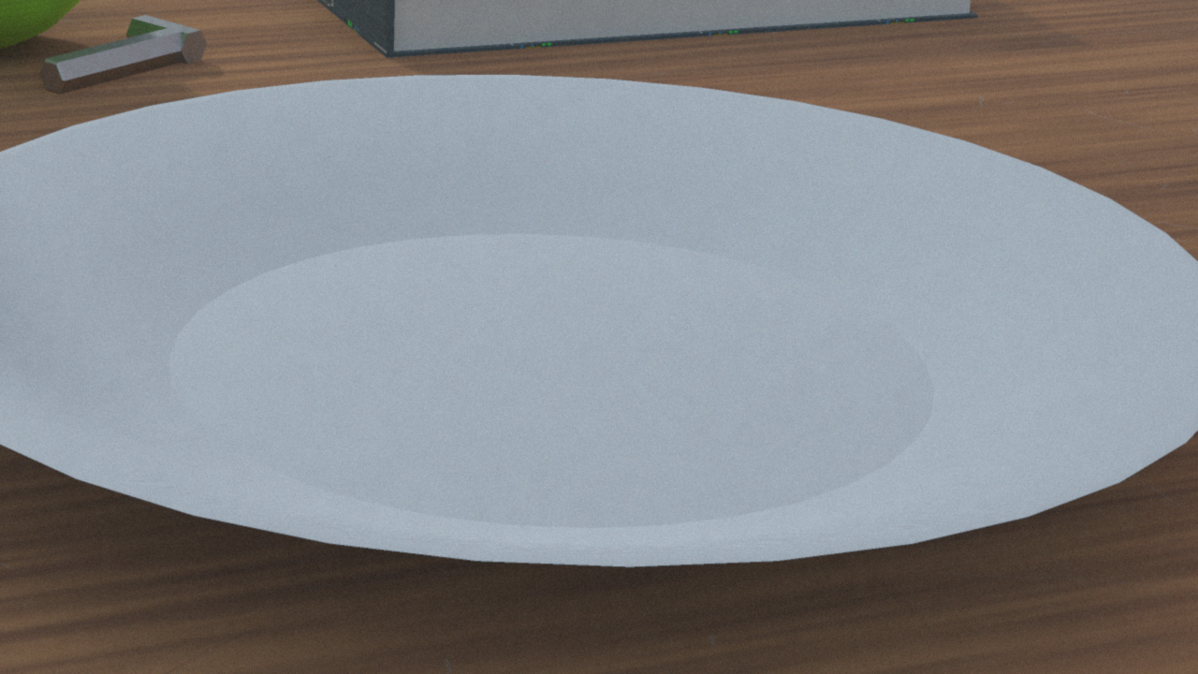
Depth estimate for pixel [271, 193], please.
(A) 0.277 metres
(B) 0.532 metres
-> B
Measure the straight-line distance from the plate at [578, 321] to the hex key at [124, 55].
(A) 0.045 metres
(B) 0.092 metres
(C) 0.190 metres
-> C
How far does pixel [342, 431] sit from pixel [271, 193]?
(A) 0.073 metres
(B) 0.102 metres
-> B
Checking: how far is pixel [729, 86] from my camera right now?
(A) 0.178 metres
(B) 1.260 metres
(C) 0.342 metres
(D) 0.657 metres
-> D
